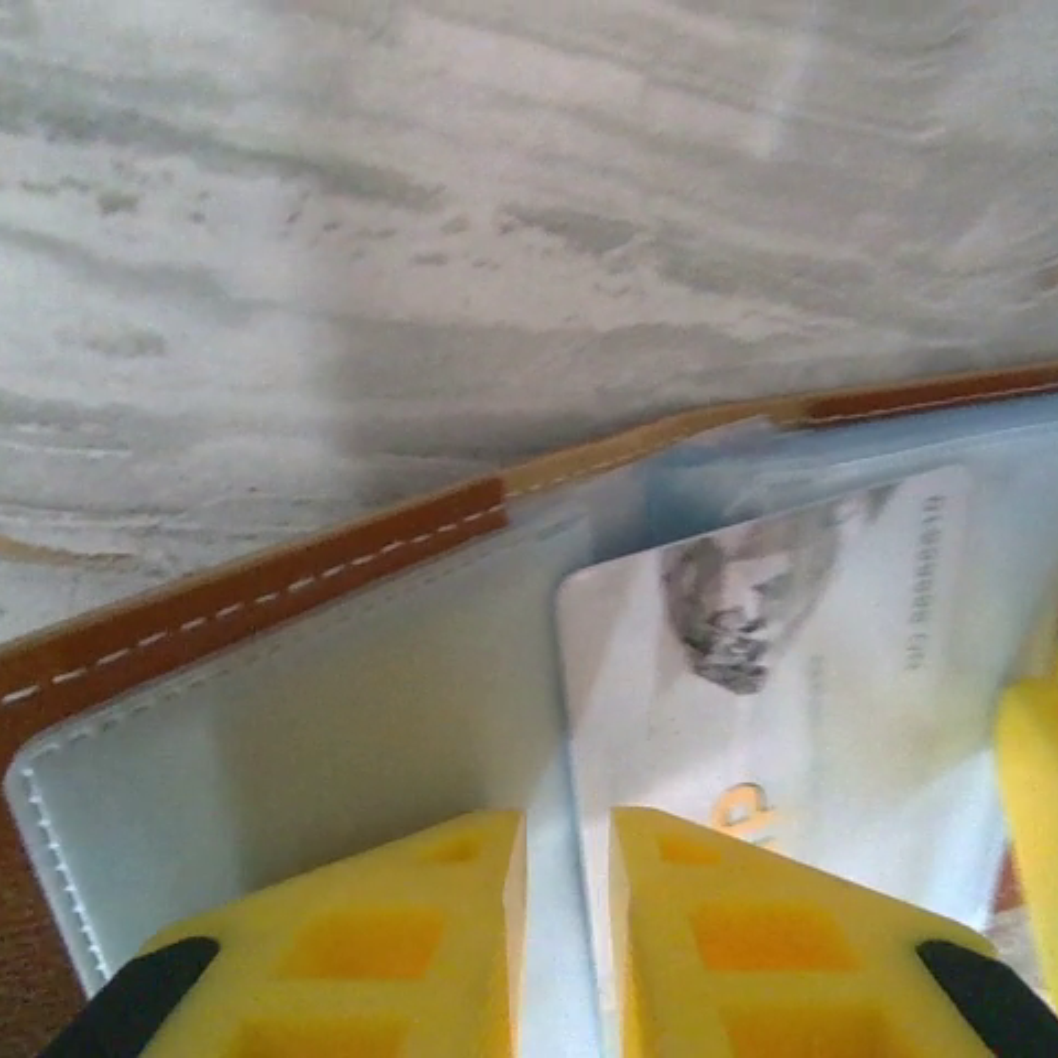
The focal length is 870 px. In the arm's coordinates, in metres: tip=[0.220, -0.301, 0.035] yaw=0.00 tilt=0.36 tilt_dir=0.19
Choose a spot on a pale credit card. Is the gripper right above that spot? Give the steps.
Pale credit card: at (757, 662)
Where the gripper would land: (550, 823)
Offset right in the image ≈ 0.026 m
Offset up in the image ≈ 0.015 m
Image right, in the arm's axes = (cos(yaw), sin(yaw)) = (cos(0.00), sin(0.00)) = (1.000, 0.000)
Image up, in the arm's axes = (-sin(yaw), cos(yaw)) = (0.000, 1.000)
Move = offset right × image right + offset up × image up = 0.026 × (1.000, 0.000) + 0.015 × (0.000, 1.000) = (0.026, 0.015) m
New position = tip + move = (0.220, -0.301) + (0.026, 0.015) = (0.246, -0.286) m
Length of the move = √(0.026² + 0.015²) = 0.030 m
Lined up (within 0.02 m)? 0.030 ≥ 0.02, so no
